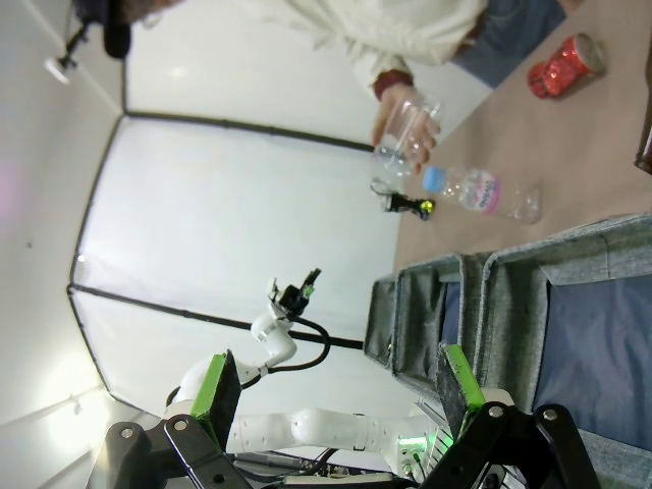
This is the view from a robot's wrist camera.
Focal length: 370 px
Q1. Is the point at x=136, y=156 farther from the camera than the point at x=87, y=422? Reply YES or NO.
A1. NO

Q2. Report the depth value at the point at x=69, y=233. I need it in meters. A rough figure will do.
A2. It's 1.8 metres away.

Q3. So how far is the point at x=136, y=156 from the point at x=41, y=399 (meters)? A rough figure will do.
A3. Around 1.4 metres.

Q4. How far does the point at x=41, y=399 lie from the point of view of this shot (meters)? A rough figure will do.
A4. Roughly 1.5 metres.

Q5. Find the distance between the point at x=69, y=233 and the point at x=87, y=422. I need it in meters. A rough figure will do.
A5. They're about 1.2 metres apart.

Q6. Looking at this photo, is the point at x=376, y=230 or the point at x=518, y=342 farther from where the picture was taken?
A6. The point at x=376, y=230.

